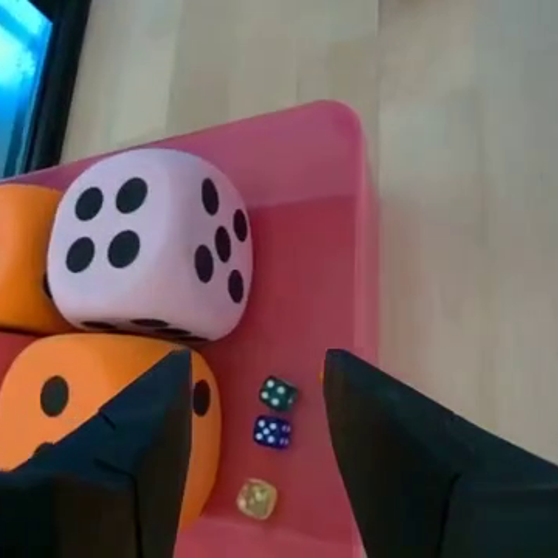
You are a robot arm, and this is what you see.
(1) Please estimate the fingertips' distance from the flat pink-red tray at column 327, row 233.
(A) 32.0 centimetres (B) 16.6 centimetres (C) 118.9 centimetres (D) 61.7 centimetres
Solution: B
